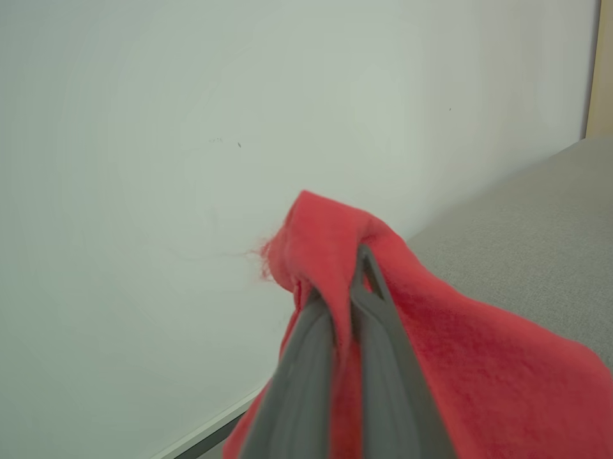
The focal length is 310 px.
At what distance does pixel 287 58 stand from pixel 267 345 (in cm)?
59.1

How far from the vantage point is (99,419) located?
1.857ft

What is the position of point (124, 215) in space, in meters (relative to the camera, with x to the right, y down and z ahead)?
(-0.283, -0.022, 0.515)

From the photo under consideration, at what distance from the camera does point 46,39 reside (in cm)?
41.7

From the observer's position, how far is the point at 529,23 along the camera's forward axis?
881 millimetres

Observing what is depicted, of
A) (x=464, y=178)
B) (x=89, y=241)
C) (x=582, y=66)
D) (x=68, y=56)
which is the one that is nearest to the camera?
(x=68, y=56)

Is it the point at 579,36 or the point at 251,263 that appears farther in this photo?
the point at 579,36

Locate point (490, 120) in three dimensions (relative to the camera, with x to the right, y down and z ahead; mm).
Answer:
(575, -345, 906)

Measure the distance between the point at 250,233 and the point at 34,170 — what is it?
32.6cm

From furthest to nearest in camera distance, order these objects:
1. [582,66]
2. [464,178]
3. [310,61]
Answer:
[582,66] → [464,178] → [310,61]

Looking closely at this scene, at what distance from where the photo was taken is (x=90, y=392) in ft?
1.801

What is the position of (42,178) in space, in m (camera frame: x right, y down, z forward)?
(-0.360, -0.070, 0.455)

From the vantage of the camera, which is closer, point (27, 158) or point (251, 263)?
point (27, 158)

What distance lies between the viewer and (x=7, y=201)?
1.451 ft

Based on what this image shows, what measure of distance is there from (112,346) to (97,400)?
0.108m

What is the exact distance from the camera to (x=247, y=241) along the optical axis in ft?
2.052

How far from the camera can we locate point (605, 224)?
512 millimetres

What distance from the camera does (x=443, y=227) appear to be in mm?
658

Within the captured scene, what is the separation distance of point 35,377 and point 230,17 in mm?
649

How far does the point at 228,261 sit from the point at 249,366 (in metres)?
0.259

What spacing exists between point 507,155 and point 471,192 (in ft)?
0.755

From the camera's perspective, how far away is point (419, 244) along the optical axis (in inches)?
24.32

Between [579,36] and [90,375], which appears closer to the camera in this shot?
[90,375]
